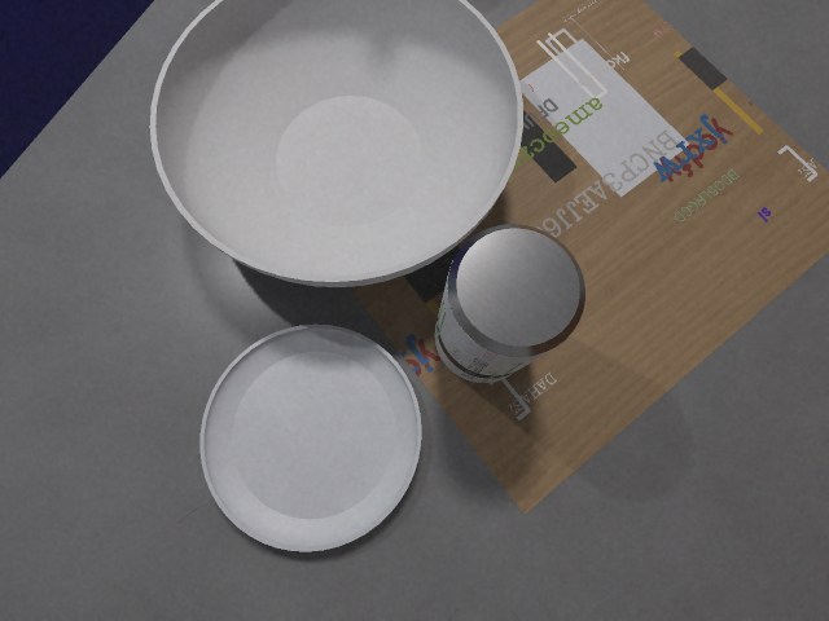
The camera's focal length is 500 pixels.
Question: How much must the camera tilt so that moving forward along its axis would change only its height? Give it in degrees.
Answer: 14

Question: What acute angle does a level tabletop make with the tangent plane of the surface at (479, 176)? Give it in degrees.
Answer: 43

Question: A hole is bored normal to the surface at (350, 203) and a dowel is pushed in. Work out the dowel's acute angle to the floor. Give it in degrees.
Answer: 90

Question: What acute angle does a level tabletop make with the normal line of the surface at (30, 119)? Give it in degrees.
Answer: 0

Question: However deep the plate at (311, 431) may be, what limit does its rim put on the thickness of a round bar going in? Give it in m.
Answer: 0.138

